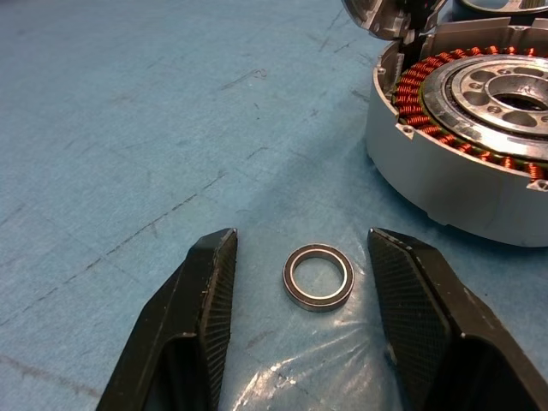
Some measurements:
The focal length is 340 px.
[INFO] closest to lens, the spot at pixel x=428, y=294 or the spot at pixel x=135, y=299: The spot at pixel x=428, y=294
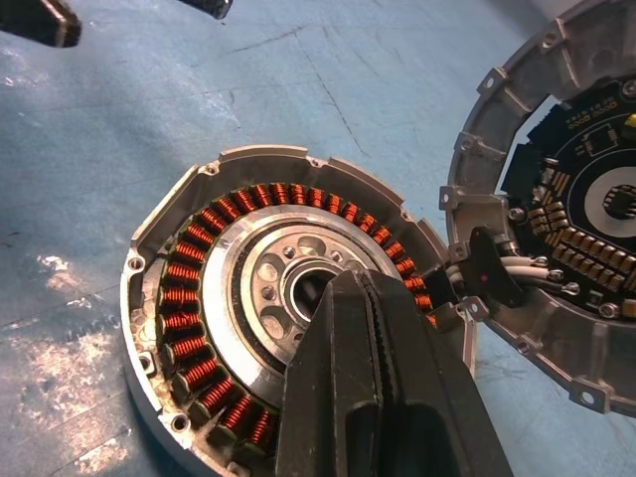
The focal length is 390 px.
[INFO] closest to lens, the spot at pixel x=232, y=160 or the spot at pixel x=375, y=165: The spot at pixel x=232, y=160
